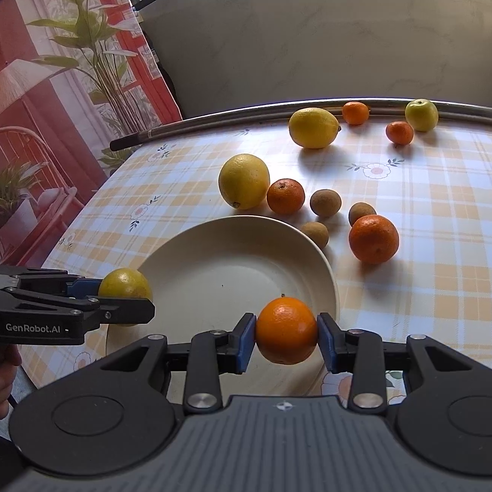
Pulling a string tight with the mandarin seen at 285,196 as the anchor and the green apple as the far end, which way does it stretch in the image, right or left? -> right
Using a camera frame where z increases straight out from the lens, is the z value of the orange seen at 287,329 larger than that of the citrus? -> no
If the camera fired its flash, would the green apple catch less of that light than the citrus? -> yes
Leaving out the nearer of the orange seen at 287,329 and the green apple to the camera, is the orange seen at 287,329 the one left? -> no
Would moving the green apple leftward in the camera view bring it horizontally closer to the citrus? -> yes
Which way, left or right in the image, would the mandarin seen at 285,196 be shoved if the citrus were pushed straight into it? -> right
